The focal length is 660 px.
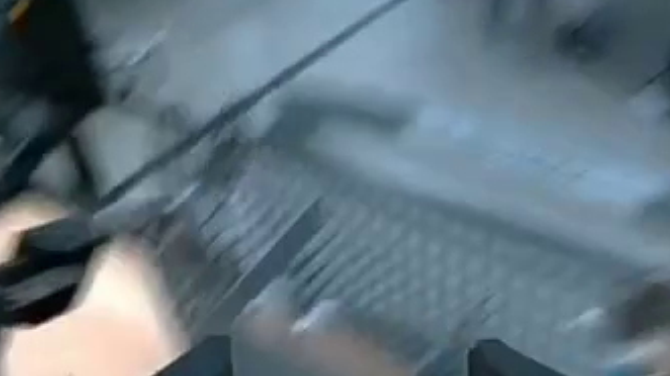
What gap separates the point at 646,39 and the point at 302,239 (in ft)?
8.580

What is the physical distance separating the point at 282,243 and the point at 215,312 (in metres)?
0.053

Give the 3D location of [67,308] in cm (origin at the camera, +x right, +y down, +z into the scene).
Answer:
(-12.1, 5.4, 28.5)

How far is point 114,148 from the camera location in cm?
233.2

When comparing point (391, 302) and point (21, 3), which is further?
point (21, 3)

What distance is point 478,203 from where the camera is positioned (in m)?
0.292

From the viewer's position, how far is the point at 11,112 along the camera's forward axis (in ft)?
7.566

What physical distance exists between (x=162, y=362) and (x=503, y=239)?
0.877 feet

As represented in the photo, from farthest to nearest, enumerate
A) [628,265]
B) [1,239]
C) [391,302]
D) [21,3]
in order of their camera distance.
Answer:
[21,3] → [1,239] → [391,302] → [628,265]

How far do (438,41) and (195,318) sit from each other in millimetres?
2582

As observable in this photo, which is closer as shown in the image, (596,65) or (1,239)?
(1,239)

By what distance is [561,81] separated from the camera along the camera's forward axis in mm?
2424

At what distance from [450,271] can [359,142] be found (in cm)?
7.7

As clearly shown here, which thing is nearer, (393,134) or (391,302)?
(393,134)

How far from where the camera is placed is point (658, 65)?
244.4 cm

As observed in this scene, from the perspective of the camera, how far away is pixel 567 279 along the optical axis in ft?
0.930

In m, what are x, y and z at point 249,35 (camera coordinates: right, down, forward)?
(-0.391, -0.684, 3.010)

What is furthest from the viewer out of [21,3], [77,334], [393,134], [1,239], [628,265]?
[21,3]

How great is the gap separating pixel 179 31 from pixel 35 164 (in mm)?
2638

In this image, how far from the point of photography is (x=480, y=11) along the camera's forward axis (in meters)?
2.992

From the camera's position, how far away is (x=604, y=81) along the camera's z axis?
7.853 feet

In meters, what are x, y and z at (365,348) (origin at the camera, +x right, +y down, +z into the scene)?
(0.011, 0.062, 0.250)

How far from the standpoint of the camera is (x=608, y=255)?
267 millimetres
